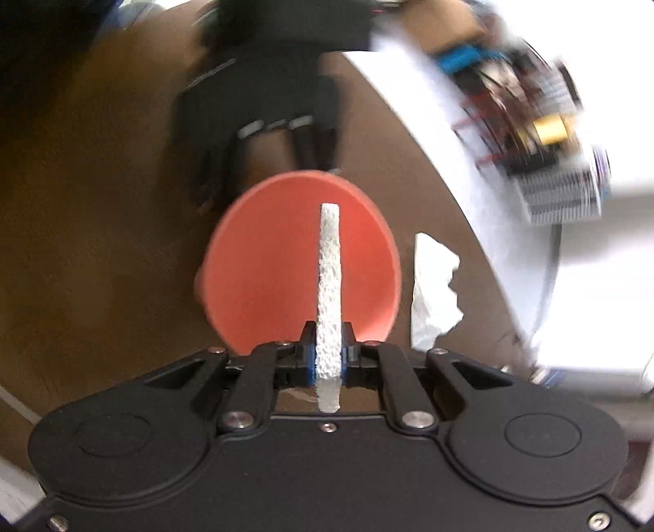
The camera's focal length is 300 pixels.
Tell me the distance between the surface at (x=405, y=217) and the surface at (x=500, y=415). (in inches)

~12.6in

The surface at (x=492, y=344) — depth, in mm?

~452mm

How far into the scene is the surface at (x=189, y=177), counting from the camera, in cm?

~22.1cm

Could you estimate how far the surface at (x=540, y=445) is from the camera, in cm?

~4.3cm

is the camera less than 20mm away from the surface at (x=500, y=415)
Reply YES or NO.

NO

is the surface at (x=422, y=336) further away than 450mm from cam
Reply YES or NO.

NO

